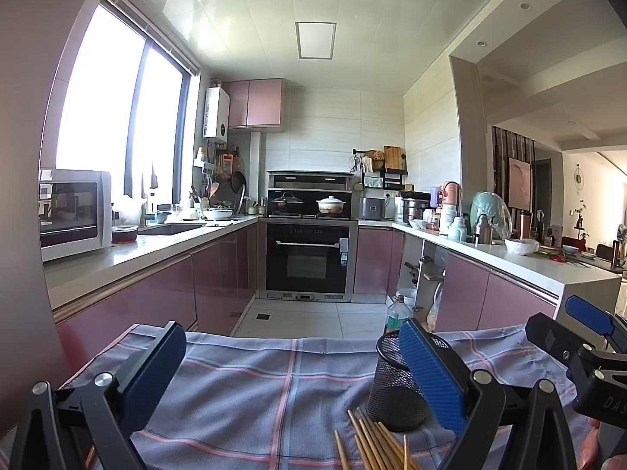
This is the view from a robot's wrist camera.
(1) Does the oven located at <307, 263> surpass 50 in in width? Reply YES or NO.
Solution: NO
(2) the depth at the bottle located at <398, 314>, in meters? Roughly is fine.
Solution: roughly 1.75 m
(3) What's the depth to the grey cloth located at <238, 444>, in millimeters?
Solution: roughly 218 mm
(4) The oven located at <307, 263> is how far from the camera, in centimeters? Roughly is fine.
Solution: roughly 248 cm
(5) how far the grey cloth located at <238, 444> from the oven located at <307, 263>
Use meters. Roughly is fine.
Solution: roughly 2.27 m
